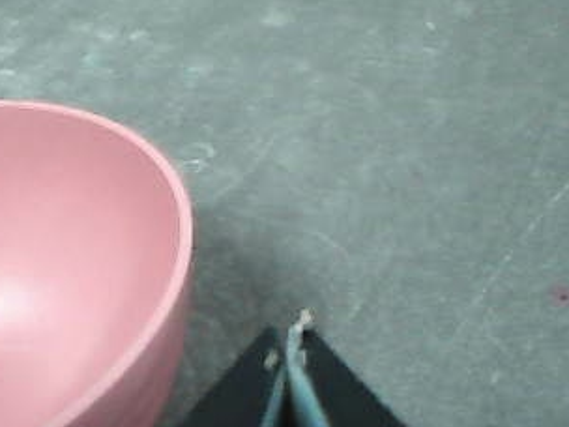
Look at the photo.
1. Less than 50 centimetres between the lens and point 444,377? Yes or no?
yes
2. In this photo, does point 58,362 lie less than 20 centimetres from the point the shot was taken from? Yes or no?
no
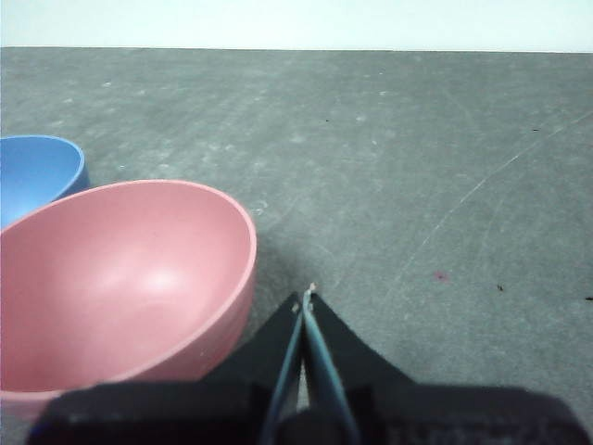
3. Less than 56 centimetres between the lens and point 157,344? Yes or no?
yes
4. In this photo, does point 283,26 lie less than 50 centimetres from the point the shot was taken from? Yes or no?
no
